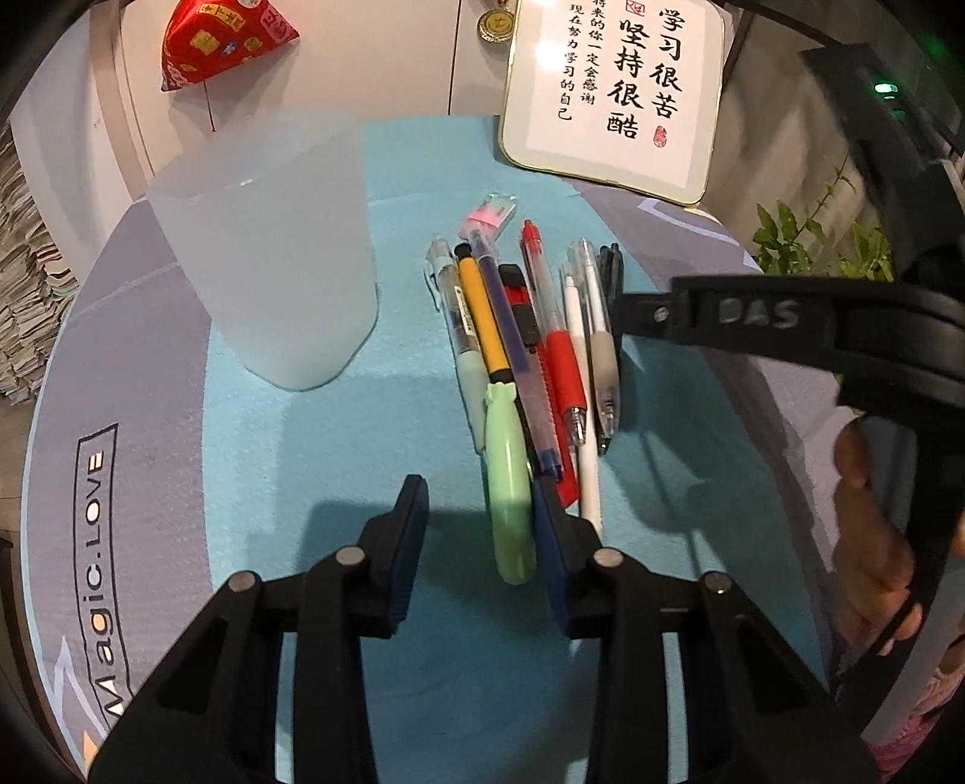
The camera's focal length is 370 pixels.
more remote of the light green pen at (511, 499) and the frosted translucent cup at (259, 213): The light green pen.
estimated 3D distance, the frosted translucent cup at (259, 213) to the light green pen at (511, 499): 11 centimetres.
